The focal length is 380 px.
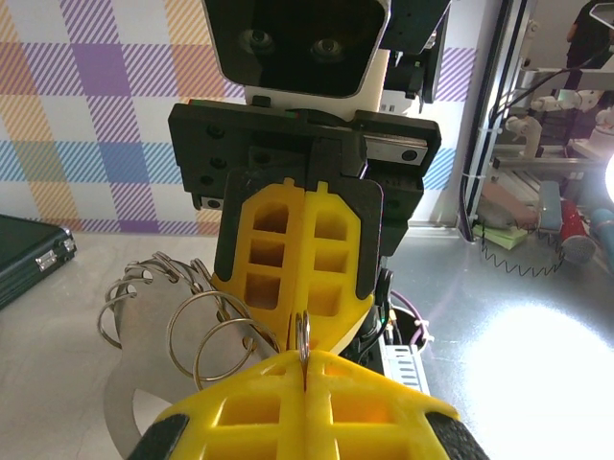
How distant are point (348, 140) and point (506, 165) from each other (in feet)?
3.67

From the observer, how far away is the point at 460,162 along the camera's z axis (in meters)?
0.73

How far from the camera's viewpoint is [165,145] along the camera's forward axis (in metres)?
0.74

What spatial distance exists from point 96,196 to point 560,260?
92.9 cm

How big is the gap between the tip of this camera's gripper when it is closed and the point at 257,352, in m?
0.03

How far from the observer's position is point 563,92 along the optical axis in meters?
1.02

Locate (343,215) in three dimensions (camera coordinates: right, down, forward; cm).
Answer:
(1.4, -0.5, 12.3)

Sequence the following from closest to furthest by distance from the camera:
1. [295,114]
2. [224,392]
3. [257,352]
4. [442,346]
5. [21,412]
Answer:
[224,392] → [257,352] → [295,114] → [21,412] → [442,346]

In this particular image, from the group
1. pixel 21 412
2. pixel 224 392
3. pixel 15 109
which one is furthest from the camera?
pixel 15 109

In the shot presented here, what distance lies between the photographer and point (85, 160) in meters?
0.77

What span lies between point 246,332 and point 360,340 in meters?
0.41

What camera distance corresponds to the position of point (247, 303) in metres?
0.12

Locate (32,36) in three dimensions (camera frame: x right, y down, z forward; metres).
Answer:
(-0.470, -0.340, 0.651)

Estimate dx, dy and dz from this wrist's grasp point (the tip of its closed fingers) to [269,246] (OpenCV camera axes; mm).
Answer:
(-11, -30, 28)

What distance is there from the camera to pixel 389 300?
22.90 inches

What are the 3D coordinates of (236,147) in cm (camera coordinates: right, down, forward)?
(-2.4, -3.1, 13.9)

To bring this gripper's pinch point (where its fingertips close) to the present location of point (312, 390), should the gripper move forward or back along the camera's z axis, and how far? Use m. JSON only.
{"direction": "back", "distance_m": 0.021}

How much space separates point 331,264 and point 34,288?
0.66 metres

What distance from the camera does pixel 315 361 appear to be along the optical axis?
3.29 inches

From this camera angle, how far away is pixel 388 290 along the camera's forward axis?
0.44 m

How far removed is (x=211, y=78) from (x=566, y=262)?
0.72 metres

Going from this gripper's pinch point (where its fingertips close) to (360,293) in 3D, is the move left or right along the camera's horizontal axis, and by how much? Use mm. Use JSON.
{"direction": "right", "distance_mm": 17}

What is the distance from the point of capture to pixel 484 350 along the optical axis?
19.90 inches

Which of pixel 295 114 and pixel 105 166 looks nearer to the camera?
pixel 295 114

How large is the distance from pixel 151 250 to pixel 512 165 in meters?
1.00

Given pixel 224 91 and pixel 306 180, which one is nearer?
pixel 306 180
